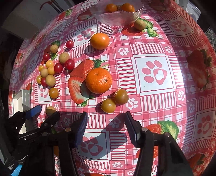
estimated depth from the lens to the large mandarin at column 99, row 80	4.3 inches.
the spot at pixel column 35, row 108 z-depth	5.9 inches.
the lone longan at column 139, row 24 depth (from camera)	4.6 inches.
